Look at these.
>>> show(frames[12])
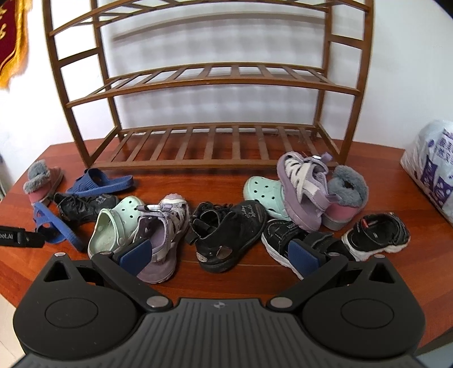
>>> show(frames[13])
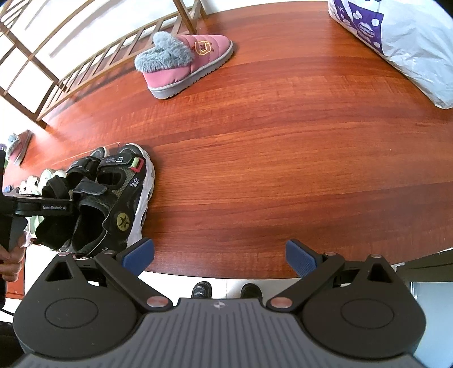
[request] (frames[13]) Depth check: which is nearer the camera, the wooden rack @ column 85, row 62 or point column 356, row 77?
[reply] point column 356, row 77
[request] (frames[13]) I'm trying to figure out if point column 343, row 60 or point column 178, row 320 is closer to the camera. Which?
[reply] point column 178, row 320
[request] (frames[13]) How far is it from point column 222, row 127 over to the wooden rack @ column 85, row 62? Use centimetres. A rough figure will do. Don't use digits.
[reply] sixty-nine centimetres
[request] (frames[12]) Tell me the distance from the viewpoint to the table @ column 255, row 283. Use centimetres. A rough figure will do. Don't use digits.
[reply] thirty-two centimetres
